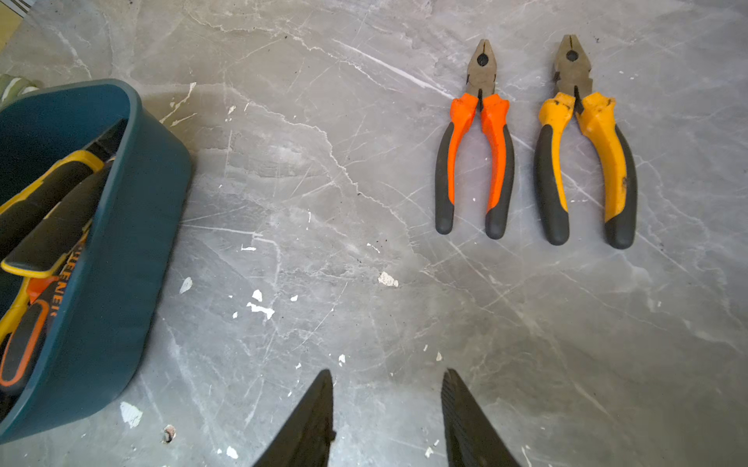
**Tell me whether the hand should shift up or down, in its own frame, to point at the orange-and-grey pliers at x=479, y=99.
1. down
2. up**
2

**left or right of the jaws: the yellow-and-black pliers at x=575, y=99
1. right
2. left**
1

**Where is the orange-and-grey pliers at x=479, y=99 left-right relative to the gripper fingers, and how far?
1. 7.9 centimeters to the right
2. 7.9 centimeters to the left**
1

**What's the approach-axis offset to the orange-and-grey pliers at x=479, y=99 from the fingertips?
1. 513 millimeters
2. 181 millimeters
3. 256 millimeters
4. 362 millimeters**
2

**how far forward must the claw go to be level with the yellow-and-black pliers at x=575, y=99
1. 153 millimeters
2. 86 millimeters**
1

